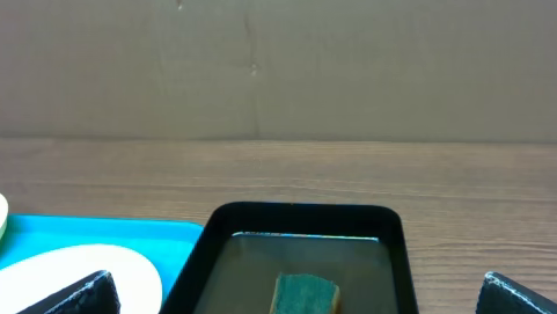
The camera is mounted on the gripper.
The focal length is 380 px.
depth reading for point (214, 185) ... 52.3 cm.
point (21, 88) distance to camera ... 69.2 cm.
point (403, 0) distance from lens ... 52.0 cm.
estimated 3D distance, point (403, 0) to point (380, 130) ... 20.0 cm.
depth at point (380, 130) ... 61.2 cm.
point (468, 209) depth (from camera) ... 43.0 cm.
